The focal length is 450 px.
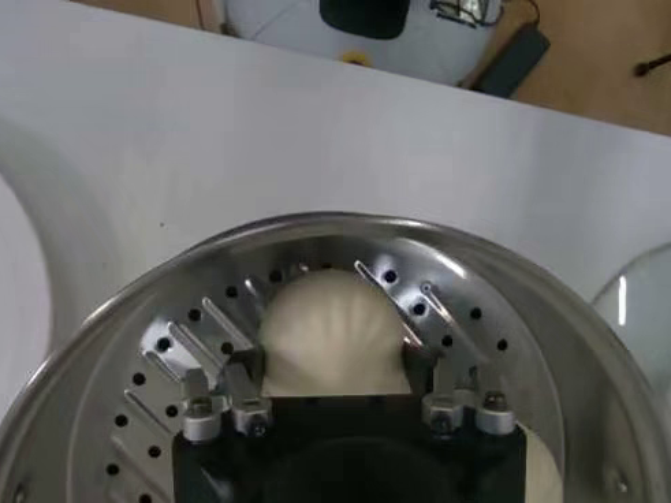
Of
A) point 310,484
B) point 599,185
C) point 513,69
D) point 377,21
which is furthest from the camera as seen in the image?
point 513,69

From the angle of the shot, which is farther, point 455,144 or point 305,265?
point 455,144

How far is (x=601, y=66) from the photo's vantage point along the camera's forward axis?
130.1 cm

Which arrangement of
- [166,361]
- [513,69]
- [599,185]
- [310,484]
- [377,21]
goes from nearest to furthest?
[310,484] → [166,361] → [599,185] → [377,21] → [513,69]

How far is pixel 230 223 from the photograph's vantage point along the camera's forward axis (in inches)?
15.00

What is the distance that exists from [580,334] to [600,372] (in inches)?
1.03

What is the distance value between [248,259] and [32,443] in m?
0.123

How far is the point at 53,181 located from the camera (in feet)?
1.173

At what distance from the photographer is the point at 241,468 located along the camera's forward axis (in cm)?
13.0

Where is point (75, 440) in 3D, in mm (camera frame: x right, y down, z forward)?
(-134, 97, 225)

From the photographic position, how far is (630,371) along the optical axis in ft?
0.616

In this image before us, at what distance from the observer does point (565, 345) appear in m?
0.238

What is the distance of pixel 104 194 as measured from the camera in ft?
1.195

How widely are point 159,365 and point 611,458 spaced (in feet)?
0.771

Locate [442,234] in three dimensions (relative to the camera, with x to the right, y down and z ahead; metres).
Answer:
(0.041, -0.007, 0.175)

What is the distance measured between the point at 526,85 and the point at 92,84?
1219 millimetres

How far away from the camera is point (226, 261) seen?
230 millimetres

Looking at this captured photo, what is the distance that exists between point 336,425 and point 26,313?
313 mm

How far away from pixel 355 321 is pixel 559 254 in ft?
0.911

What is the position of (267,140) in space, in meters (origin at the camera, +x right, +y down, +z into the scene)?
(-0.058, -0.093, 0.378)

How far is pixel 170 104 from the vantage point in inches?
14.35

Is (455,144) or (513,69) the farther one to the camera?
(513,69)

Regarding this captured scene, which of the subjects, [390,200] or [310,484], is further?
[390,200]
